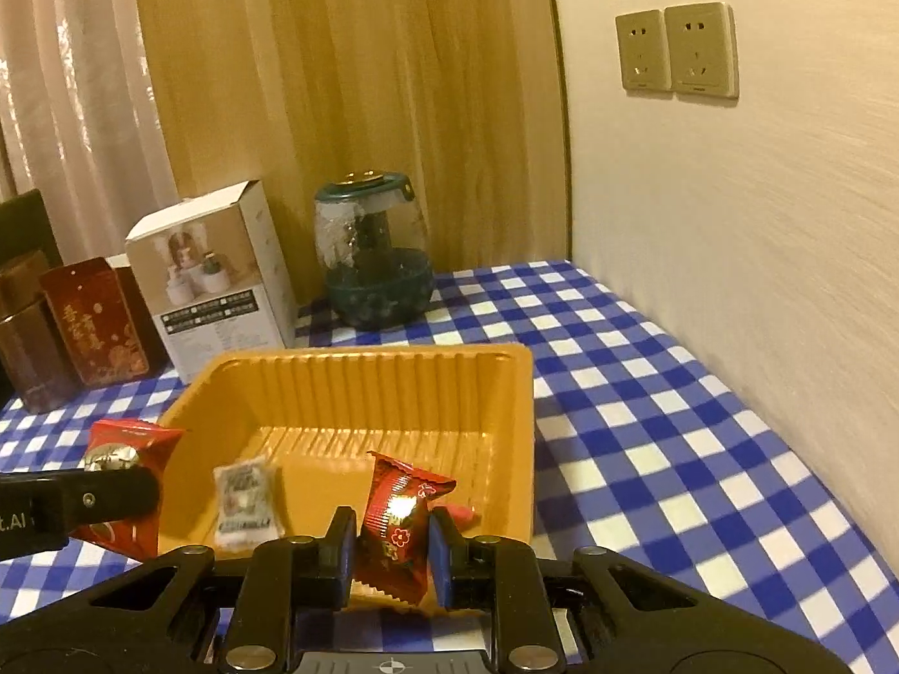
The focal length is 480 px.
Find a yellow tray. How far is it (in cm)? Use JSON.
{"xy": [451, 412], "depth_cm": 37.7}
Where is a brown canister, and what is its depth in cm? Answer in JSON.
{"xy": [11, 299], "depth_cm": 45.0}
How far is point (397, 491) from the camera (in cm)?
14.5
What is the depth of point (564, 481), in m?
0.322
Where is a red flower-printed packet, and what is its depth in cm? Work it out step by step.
Pixel: (390, 555)
Opposite edges: (378, 589), (413, 466)
Span in the image = √((413 − 378)² + (589 − 466)²) = 128 px
Real span ≈ 3.9 cm
Depth = focal length × real span / span in the image = 480 × 3.9 / 128 = 14.6 cm
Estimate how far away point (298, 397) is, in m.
0.408
